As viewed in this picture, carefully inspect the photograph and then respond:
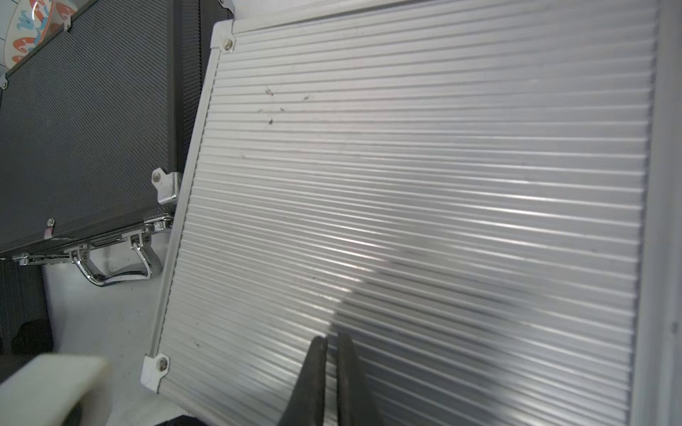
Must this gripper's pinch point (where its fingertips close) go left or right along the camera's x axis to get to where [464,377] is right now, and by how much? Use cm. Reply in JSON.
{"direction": "right", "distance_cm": 4.5}

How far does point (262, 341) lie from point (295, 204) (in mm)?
62

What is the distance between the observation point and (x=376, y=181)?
0.340 feet

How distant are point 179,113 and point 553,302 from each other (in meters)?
0.210

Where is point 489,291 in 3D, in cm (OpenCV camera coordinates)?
(5.5, 2.6, 8.5)

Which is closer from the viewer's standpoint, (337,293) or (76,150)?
(337,293)

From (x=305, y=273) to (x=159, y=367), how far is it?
99mm

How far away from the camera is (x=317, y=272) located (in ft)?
0.354

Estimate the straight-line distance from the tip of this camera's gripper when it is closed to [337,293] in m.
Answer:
0.019

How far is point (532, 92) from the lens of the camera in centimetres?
8.8

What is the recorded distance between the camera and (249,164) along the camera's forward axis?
127 mm

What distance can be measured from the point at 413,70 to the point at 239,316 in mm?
134

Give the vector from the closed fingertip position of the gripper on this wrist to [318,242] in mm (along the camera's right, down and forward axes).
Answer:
(-8, -38, 14)

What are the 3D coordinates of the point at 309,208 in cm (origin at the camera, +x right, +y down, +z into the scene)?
(-1.2, -0.1, 11.3)

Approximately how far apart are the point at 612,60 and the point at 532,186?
4.7cm

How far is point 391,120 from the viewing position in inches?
4.12

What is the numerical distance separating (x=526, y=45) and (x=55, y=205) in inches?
12.80

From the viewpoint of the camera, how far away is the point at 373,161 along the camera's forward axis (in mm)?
105

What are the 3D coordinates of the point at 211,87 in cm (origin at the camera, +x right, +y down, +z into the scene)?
(-7.4, -7.0, 14.5)

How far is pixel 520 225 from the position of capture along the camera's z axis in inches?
3.30

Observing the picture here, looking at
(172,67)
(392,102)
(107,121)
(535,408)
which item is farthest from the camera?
(107,121)

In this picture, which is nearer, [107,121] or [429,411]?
[429,411]

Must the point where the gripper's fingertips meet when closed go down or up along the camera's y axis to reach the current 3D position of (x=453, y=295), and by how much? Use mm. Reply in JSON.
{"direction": "up", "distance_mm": 22}

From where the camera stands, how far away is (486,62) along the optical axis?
0.095 m

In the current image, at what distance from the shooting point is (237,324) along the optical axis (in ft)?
0.388

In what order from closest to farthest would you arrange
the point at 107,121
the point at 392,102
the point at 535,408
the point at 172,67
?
the point at 535,408 → the point at 392,102 → the point at 172,67 → the point at 107,121

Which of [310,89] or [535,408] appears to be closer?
[535,408]
